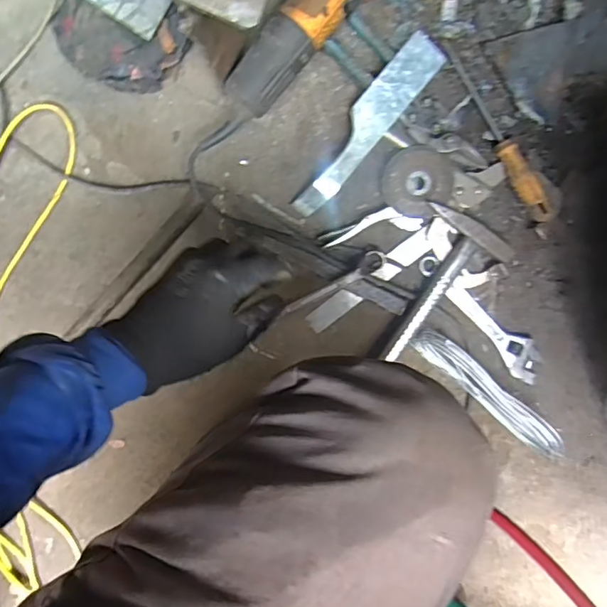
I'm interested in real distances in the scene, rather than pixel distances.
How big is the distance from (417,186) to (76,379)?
0.44m

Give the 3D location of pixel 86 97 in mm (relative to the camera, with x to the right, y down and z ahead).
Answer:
(-271, -257, 637)

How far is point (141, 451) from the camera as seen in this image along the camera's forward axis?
0.69 meters

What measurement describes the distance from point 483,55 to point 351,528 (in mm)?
561

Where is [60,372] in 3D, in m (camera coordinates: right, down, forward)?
(-0.163, 0.046, 0.342)

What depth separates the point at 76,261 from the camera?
25.98 inches

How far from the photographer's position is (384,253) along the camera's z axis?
638mm

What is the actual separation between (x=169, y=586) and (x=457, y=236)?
0.49 meters

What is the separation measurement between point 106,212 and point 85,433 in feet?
1.21

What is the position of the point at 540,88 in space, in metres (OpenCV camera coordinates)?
(0.278, -0.252, 0.599)

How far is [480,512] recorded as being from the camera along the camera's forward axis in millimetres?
307

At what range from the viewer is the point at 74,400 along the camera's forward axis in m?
0.34

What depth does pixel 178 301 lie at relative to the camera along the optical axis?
15.73 inches

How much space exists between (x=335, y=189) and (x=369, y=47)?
0.560 ft

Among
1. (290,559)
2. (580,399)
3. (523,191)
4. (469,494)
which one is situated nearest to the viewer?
(290,559)

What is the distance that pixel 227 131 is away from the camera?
60.0cm

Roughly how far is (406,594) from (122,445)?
49.1 cm

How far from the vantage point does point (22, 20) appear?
634 millimetres

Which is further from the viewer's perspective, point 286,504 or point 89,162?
point 89,162

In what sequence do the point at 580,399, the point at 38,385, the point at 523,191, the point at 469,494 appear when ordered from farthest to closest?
the point at 580,399, the point at 523,191, the point at 38,385, the point at 469,494

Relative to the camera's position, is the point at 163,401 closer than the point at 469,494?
No

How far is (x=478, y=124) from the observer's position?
2.029ft

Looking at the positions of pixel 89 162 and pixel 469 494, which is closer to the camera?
pixel 469 494
